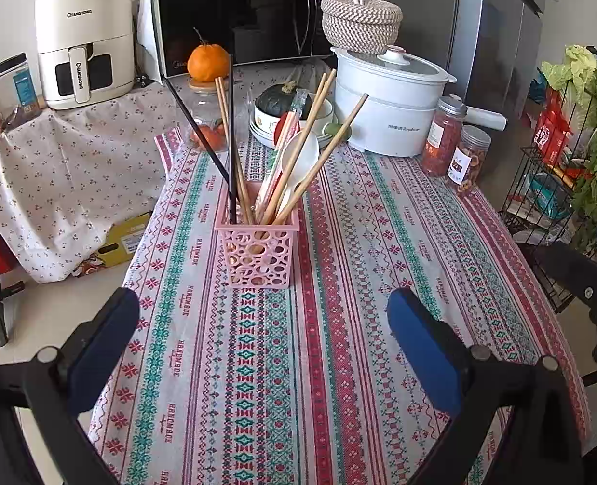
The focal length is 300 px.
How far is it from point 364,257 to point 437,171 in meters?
0.27

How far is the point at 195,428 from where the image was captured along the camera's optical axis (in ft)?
0.71

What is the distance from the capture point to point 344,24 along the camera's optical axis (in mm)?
436

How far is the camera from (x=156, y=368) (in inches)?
9.86

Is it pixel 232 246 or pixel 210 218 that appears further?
pixel 210 218

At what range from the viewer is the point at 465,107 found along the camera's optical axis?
42.3cm

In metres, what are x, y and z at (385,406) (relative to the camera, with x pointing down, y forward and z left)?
(0.159, 0.246, -0.087)

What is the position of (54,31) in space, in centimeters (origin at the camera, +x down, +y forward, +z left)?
(-39.8, 31.0, 46.2)

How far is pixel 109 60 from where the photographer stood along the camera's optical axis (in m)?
0.43

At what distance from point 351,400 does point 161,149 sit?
0.61 m

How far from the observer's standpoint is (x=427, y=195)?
476mm

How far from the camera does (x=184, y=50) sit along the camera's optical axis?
463 millimetres

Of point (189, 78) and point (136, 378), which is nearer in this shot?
point (136, 378)

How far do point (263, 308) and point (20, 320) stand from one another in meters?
0.72

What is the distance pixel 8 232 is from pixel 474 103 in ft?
4.08

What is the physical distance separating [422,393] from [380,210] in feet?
0.90

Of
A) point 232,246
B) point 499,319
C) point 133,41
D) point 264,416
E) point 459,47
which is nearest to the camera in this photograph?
point 264,416

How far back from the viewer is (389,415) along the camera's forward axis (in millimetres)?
239

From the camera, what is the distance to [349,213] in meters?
0.43

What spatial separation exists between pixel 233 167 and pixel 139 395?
250 mm

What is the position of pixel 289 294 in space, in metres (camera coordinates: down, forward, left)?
(0.058, 0.331, 0.009)

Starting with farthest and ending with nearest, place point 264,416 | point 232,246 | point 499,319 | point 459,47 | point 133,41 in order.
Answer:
point 459,47 → point 133,41 → point 499,319 → point 232,246 → point 264,416

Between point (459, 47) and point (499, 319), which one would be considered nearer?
point (499, 319)
